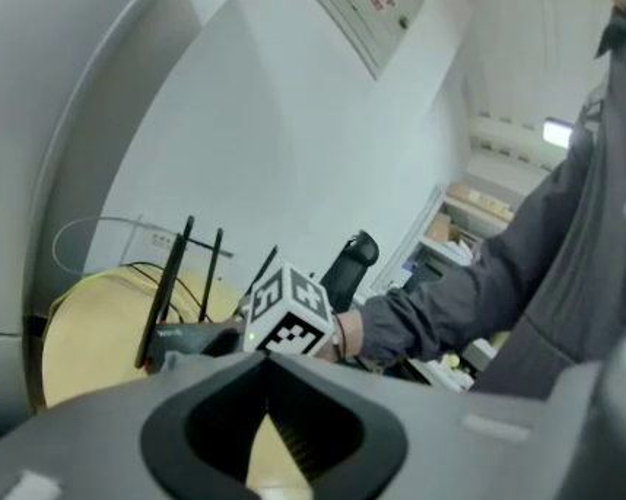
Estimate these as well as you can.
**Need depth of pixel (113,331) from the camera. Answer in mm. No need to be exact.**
239 mm

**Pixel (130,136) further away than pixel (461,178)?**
no

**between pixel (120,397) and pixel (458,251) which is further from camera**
pixel (458,251)

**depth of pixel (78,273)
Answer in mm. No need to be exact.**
378 mm

